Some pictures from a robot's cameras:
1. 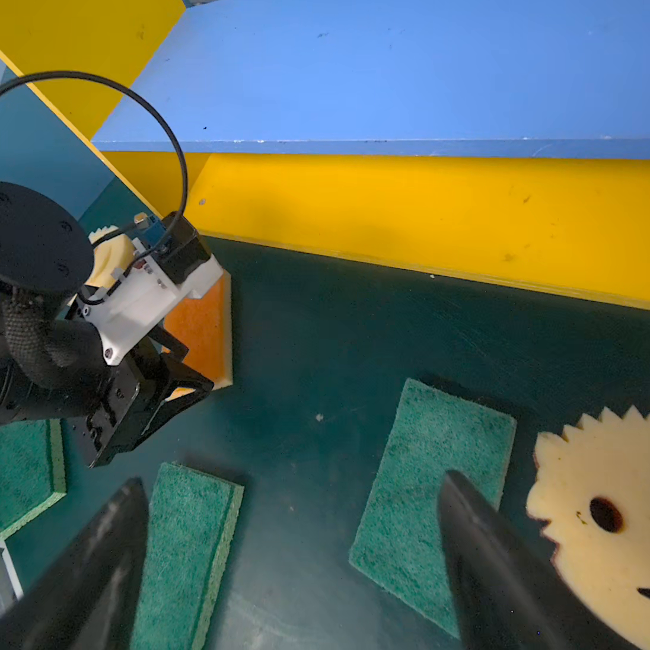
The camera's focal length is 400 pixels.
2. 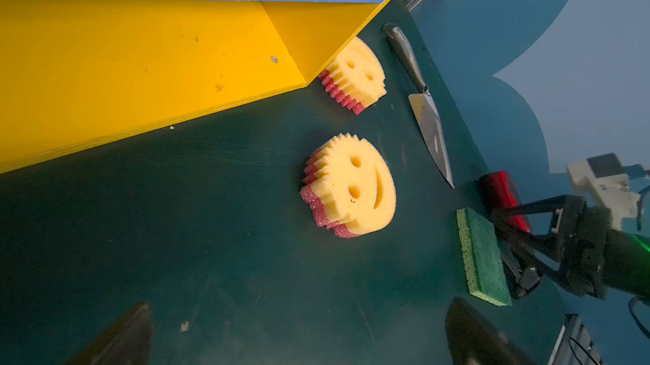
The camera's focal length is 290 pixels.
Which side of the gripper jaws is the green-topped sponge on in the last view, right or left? right
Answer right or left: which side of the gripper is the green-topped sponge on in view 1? right
